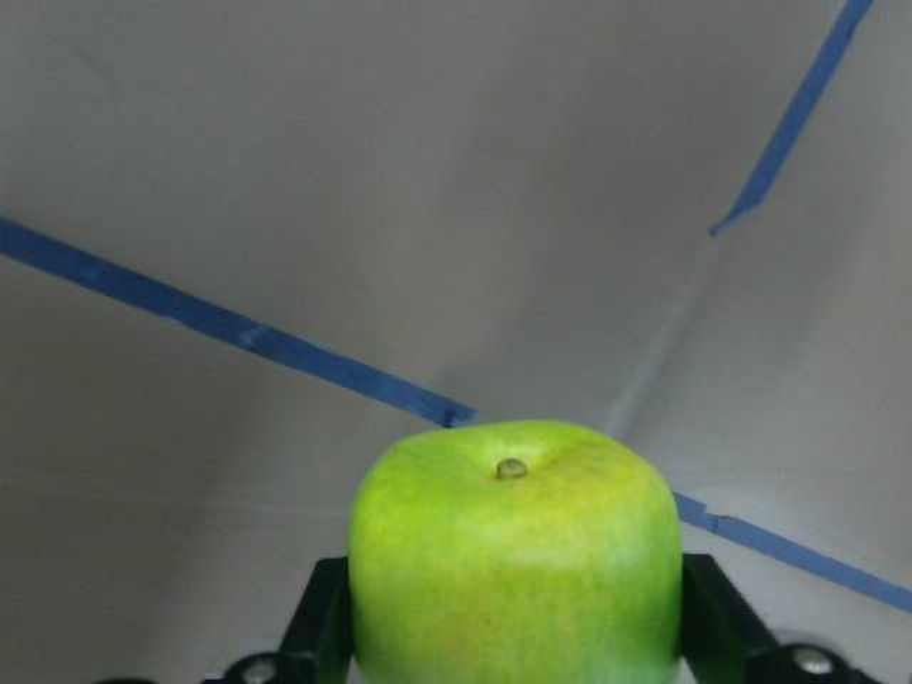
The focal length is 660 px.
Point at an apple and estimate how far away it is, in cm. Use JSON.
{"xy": [515, 547], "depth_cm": 13.3}
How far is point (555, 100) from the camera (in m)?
0.22
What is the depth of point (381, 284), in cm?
21.6
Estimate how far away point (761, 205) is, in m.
0.24
